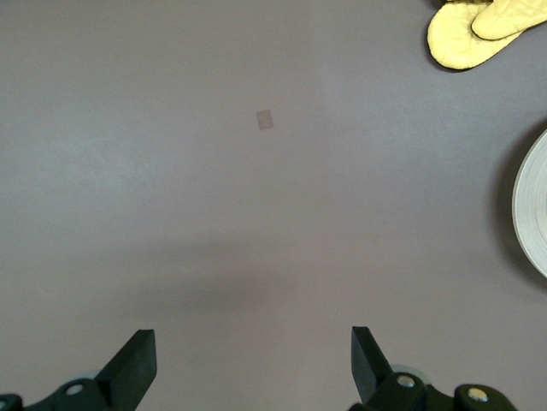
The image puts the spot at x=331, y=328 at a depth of five hundred fifty-five millimetres.
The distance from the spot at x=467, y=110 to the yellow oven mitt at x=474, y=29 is one hundred nine millimetres.
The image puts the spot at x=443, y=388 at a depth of five hundred forty-four millimetres.
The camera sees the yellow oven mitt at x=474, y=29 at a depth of four hundred sixty-five millimetres.
